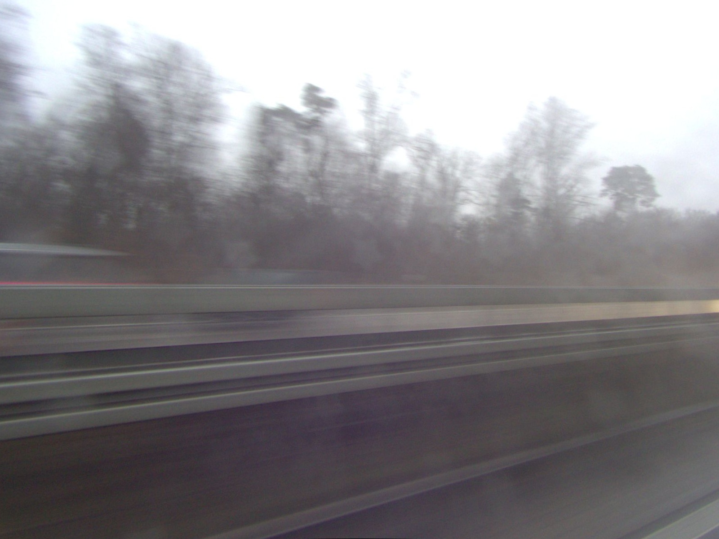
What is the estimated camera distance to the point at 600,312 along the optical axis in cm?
562

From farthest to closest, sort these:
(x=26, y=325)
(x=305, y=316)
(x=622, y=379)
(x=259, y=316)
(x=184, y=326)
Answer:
(x=622, y=379) > (x=305, y=316) > (x=259, y=316) > (x=184, y=326) > (x=26, y=325)

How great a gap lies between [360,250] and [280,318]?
31.2 metres

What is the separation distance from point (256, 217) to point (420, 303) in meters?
35.3

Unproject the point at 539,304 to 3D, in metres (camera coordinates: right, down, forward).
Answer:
(2.09, 0.39, 5.13)

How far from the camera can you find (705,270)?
8.35 metres

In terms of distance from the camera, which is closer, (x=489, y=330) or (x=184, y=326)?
(x=184, y=326)

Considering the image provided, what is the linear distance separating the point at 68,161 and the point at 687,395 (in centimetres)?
3013

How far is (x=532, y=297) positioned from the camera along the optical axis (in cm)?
498

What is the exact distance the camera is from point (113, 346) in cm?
339

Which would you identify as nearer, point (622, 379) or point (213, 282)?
point (213, 282)

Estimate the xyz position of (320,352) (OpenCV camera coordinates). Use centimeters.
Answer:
(-33, 69, 380)

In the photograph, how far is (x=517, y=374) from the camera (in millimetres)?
5294

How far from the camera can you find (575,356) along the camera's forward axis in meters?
5.03

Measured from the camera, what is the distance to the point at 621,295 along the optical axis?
5.90 m

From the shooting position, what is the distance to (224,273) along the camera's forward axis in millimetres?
3313

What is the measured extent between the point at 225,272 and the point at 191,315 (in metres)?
0.42

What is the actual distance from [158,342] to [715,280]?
9394mm

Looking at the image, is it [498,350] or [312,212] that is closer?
[498,350]

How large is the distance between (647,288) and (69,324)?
22.3 feet

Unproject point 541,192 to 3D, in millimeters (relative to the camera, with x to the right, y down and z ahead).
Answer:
(21302, -8639, 51727)

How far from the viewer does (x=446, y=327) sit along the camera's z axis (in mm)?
4520

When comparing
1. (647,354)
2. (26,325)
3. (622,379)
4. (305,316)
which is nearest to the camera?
(26,325)
